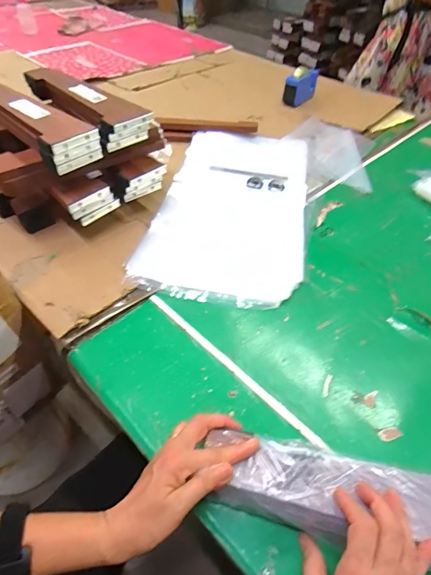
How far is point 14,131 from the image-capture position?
630mm

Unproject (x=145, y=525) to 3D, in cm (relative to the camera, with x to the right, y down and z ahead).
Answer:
(-6.3, 21.5, 33.0)

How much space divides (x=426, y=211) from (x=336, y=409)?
492 millimetres

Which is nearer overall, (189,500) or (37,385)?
(189,500)

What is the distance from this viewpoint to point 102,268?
608 mm

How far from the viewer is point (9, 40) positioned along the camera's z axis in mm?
1393

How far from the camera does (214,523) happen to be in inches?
15.17

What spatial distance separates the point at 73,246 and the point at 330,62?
189.1cm

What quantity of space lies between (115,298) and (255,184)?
38.1cm

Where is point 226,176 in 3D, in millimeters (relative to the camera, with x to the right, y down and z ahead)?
(24, -238, 785)

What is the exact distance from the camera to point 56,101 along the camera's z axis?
0.669 m

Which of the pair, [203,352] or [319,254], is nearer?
[203,352]

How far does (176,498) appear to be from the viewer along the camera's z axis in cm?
34.2

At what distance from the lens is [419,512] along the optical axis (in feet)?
1.155

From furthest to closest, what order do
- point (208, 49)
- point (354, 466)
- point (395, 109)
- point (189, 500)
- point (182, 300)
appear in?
point (208, 49), point (395, 109), point (182, 300), point (354, 466), point (189, 500)

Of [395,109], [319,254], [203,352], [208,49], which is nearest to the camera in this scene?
[203,352]

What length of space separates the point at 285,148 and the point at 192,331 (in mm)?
543

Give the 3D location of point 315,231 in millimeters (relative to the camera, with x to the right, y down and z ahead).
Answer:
(194, -110, 710)

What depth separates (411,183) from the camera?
80.5cm

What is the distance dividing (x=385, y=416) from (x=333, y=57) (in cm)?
202.4

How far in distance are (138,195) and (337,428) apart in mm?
508

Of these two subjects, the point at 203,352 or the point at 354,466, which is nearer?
the point at 354,466

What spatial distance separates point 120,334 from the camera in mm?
534
